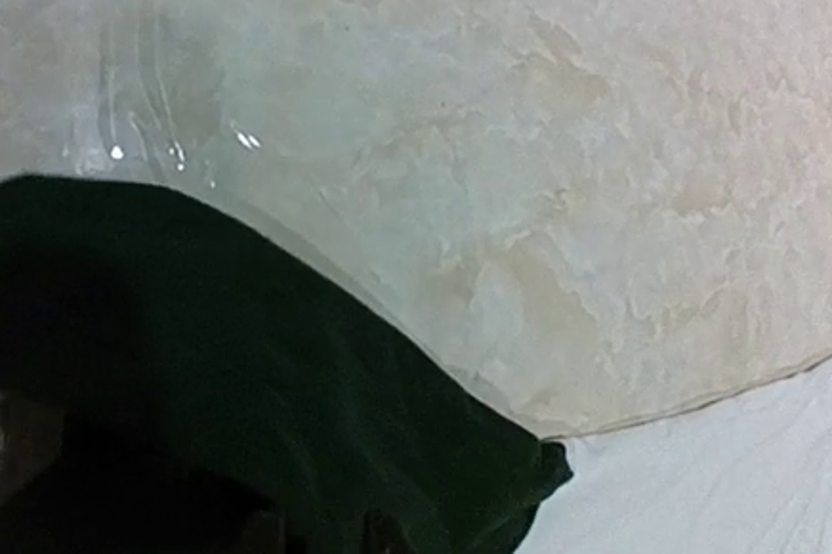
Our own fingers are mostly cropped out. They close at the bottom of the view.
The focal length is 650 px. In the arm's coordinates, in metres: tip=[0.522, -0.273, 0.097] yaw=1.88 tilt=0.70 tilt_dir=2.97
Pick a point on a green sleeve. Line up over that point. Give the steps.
Green sleeve: at (195, 365)
Going straight down, the gripper lands at: (219, 450)
Gap right in the image ≈ -0.005 m
Gap up in the image ≈ 0.023 m
Image right, in the arm's axes = (cos(yaw), sin(yaw)) = (cos(1.88), sin(1.88)) = (-0.304, 0.953)
Image up, in the arm's axes = (-sin(yaw), cos(yaw)) = (-0.953, -0.304)
Move = gap right × image right + gap up × image up = -0.005 × (-0.304, 0.953) + 0.023 × (-0.953, -0.304) = (-0.020, -0.012) m
Target = tip + move = (0.522, -0.273) + (-0.020, -0.012) = (0.502, -0.285) m
Length of the move = √((-0.020)² + (-0.012)²) = 0.023 m
Already lined up (within 0.02 m)? 0.023 ≥ 0.02, so no
